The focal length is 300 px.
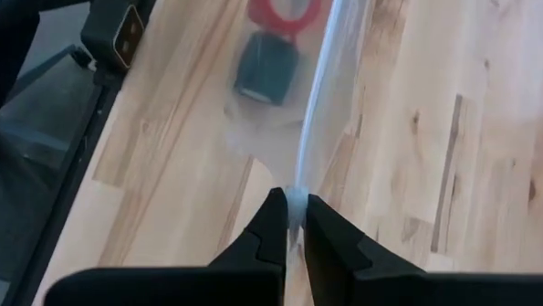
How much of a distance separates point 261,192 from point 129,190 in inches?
4.83

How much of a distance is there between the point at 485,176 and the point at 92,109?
44.3 cm

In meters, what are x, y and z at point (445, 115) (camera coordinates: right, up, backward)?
(0.213, 0.046, -0.360)

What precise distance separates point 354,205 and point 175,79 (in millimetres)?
225

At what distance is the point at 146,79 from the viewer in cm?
28.1

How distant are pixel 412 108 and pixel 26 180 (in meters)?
0.530

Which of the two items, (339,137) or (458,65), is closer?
(339,137)

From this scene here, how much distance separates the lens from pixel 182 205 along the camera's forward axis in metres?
0.274

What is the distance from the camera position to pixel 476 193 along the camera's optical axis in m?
0.357

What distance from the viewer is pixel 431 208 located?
338 mm

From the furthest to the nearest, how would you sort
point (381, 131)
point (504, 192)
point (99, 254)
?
1. point (504, 192)
2. point (381, 131)
3. point (99, 254)

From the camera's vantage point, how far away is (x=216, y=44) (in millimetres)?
302

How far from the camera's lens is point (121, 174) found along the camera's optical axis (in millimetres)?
265

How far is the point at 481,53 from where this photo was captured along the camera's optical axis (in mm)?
386

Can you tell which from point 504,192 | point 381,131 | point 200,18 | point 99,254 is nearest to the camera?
point 99,254

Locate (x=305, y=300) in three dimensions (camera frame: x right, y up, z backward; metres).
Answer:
(0.033, -0.146, -0.290)

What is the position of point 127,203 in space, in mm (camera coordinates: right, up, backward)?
(-130, -45, -263)

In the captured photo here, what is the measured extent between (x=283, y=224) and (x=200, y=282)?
0.151 feet

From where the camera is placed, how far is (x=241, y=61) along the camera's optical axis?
0.996 feet

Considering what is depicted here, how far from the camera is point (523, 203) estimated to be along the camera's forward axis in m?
0.372

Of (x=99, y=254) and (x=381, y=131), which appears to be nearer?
(x=99, y=254)

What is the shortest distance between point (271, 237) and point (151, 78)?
258mm

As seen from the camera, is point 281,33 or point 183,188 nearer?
point 183,188
